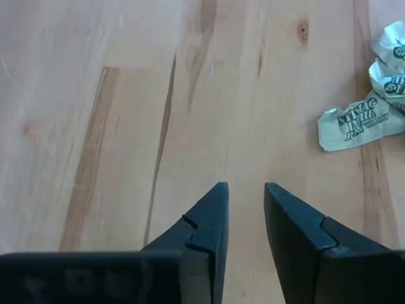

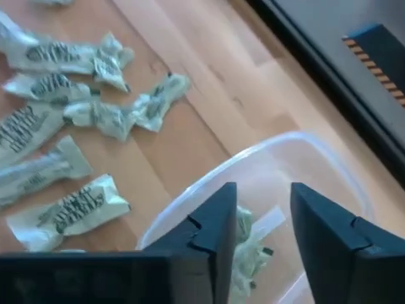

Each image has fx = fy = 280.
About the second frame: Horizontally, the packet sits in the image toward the left.
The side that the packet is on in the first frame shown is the right.
